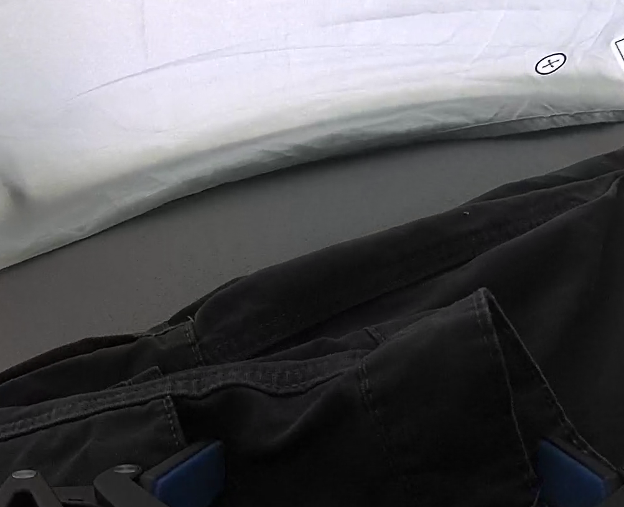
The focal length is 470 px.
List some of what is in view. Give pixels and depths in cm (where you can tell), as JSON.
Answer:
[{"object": "white printed bed cover", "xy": [257, 4], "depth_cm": 19.8}, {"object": "black garment", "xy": [506, 283]}]

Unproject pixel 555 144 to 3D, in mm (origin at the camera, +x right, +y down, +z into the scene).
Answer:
(177, -89, 308)

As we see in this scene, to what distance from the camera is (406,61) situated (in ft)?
0.81

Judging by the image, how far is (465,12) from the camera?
0.23m

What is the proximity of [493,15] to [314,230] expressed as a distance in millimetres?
167

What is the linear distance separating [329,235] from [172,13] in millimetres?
145

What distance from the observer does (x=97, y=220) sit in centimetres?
26.9

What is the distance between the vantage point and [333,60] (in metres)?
0.24

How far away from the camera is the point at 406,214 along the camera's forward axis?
0.26 m

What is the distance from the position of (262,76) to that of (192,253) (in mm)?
104

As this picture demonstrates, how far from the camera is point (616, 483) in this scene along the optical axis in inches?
2.98

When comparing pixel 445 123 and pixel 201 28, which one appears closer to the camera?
pixel 201 28

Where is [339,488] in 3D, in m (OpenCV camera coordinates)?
(0.007, 0.068, 0.123)

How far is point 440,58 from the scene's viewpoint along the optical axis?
252mm

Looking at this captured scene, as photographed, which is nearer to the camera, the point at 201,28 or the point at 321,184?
the point at 201,28

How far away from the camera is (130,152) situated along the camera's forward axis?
0.806 feet

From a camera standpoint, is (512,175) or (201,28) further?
(512,175)

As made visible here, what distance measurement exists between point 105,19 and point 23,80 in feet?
0.17
